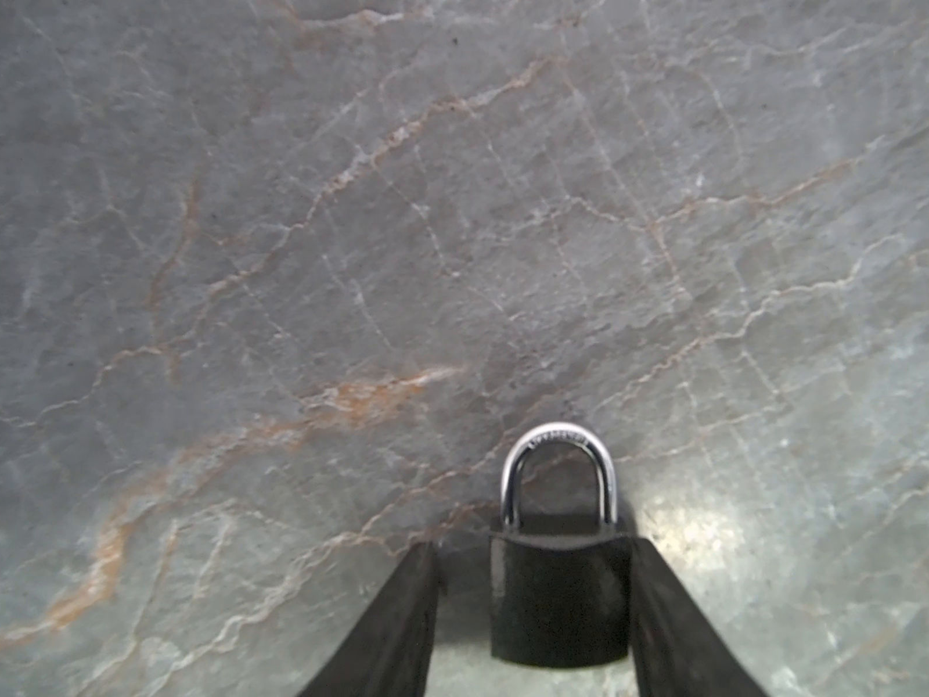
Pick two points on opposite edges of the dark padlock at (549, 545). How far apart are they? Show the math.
Real span ≈ 3.1 cm
Opposite edges: (490, 545), (629, 545)
Apparent span = 629 - 490 = 139 px
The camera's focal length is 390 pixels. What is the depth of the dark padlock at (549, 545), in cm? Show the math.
Distance = focal length × real span / apparent span = 390 × 3.1 / 139 = 8.7 cm
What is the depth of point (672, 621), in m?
0.069
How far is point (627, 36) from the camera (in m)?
0.091
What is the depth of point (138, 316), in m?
0.096
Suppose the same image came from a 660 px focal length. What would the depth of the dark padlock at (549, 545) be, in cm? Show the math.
Distance = focal length × real span / apparent span = 660 × 3.1 / 139 = 14.7 cm
